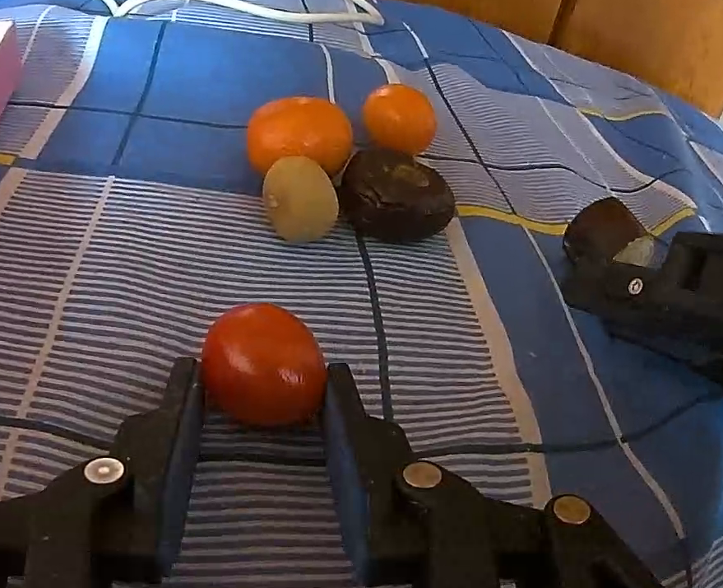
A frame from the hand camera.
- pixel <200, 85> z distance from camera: 9.1 inches.
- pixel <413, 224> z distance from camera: 7.1 inches.
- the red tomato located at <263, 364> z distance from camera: 4.3 inches.
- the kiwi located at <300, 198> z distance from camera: 6.3 inches.
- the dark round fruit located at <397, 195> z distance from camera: 7.0 inches.
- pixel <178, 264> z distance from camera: 5.9 inches.
